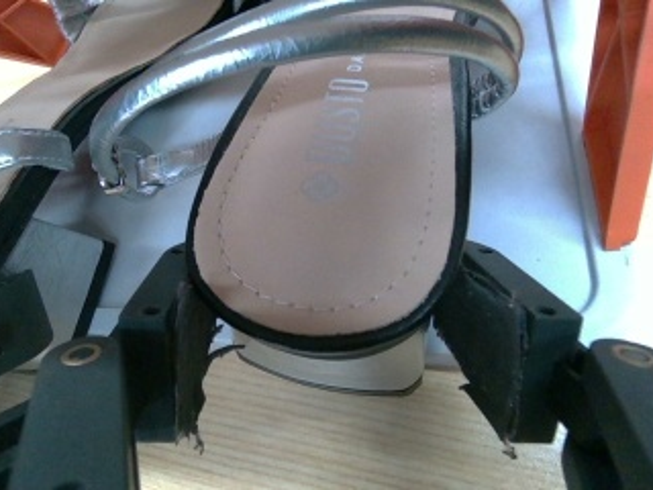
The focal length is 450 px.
For my depth test, please say which of pixel (x=286, y=431) and pixel (x=433, y=239) is the farther object.
Answer: pixel (x=286, y=431)
For my depth test, please say which of pixel (x=229, y=178) and pixel (x=227, y=58) is the farther object.
Answer: pixel (x=229, y=178)
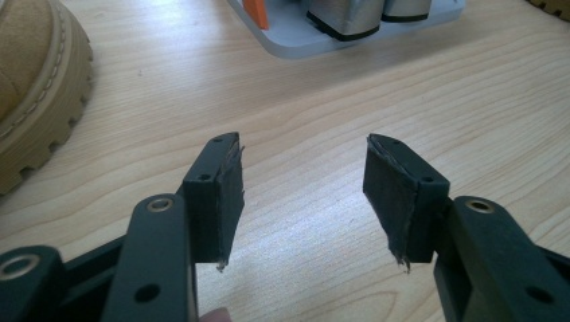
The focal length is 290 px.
For my depth test, please say which of pixel (x=395, y=203) and pixel (x=135, y=158) is the farther object.
Answer: pixel (x=135, y=158)
For my depth test, please say which of pixel (x=248, y=78) and pixel (x=171, y=205) is the farther object.
Answer: pixel (x=248, y=78)
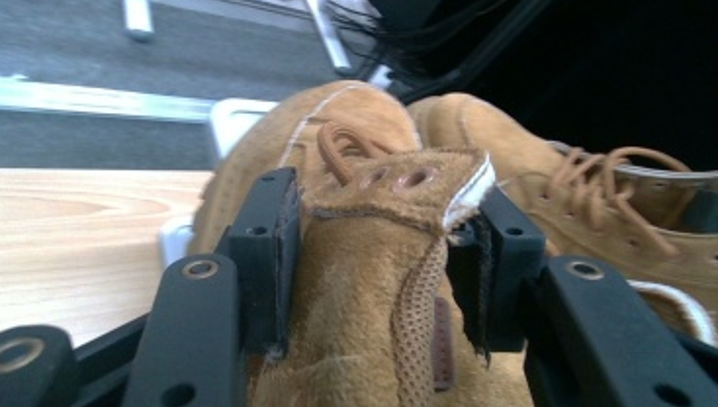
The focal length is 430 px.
For my depth test, please say which of pixel (x=380, y=202) and pixel (x=44, y=147) is the farther object.
Answer: pixel (x=44, y=147)
For my depth test, please say which of pixel (x=331, y=18) and pixel (x=257, y=321) is the farther object.
Answer: pixel (x=331, y=18)
